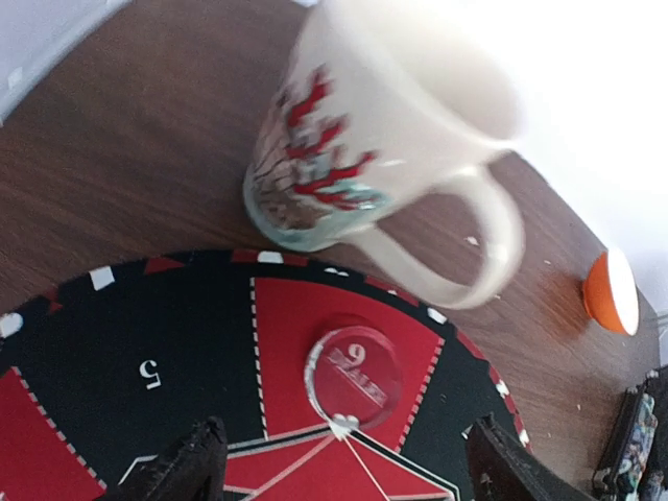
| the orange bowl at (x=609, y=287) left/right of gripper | right |
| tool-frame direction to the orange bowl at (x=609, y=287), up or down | down |
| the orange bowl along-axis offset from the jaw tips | 9.1in |
